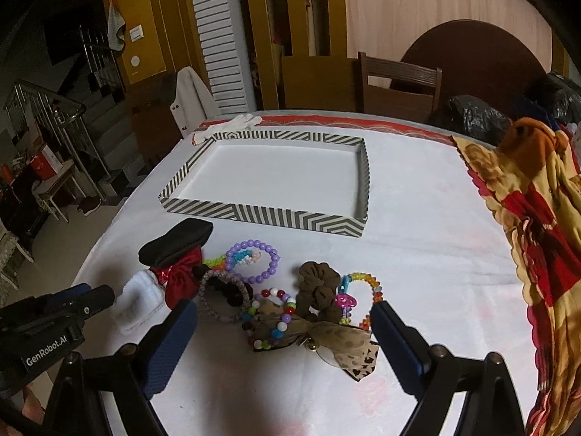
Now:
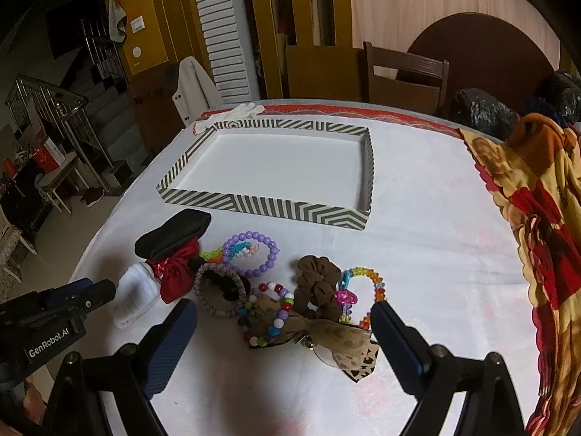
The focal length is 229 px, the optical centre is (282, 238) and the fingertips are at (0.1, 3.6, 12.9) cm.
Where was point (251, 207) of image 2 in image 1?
[252, 217]
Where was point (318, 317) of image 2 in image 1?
[319, 320]
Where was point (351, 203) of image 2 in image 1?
[348, 211]
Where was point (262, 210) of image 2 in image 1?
[263, 219]
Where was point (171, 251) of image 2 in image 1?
[174, 259]
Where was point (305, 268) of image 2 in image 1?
[306, 274]
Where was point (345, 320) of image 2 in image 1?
[345, 322]
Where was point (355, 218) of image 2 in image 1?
[352, 226]
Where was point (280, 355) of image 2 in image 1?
[283, 357]
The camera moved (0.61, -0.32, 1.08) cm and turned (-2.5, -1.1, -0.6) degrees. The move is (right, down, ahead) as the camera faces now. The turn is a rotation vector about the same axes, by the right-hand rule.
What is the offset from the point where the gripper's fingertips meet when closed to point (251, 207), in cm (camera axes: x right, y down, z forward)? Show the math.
In image 1: (252, 217)
Lens distortion: small
With the camera's turn undone = (252, 217) rotated by (2.5, 1.1, 0.6) degrees = (257, 207)
Disparity in x = 257 - 251 = 6 px, too small to triangulate
Depth by eye: about 30.4 cm
Right of the camera = (x - centre x) * depth / focal length = (251 - 282) * 30.4 / 229 = -4.1 cm
Down from the camera = (y - centre y) * depth / focal length = (207 - 238) * 30.4 / 229 = -4.1 cm
Offset = (right, down, depth) - fingertips = (-4.1, -4.1, 30.4) - (0.1, 3.6, 12.9) = (-4.2, -7.7, 17.5) cm
Would closing now pinch that exact spot? no
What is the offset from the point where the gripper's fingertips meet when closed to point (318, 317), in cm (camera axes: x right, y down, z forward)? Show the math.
In image 1: (319, 320)
Lens distortion: small
With the camera's turn undone = (319, 320) rotated by (2.5, 1.1, 0.6) degrees = (322, 310)
Disparity in y = 310 - 317 = -7 px, too small to triangulate
Depth by eye: about 22.0 cm
Right of the camera: about 3.6 cm
Down from the camera: about 7.9 cm
Offset = (right, down, depth) - fingertips = (3.6, 7.9, 22.0) - (0.1, 3.6, 12.9) = (3.5, 4.3, 9.1) cm
Would closing now pinch that exact spot? no
